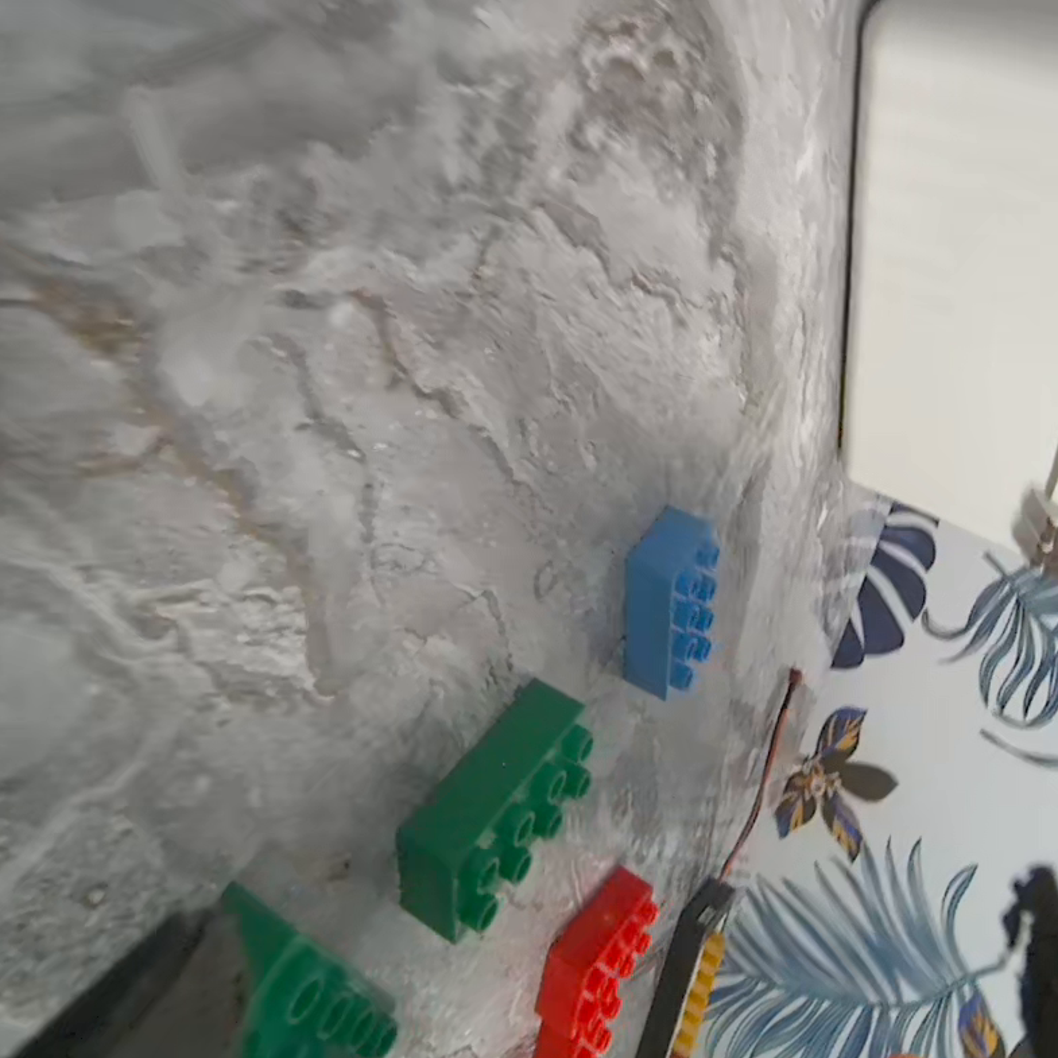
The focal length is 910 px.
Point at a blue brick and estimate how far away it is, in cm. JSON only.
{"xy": [674, 564], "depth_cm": 32.1}
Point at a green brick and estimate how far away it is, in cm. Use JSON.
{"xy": [495, 810], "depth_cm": 24.7}
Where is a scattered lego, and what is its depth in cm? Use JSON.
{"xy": [603, 945], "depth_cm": 38.4}
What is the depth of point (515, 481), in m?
0.236
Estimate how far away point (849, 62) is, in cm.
37.0
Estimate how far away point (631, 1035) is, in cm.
56.1
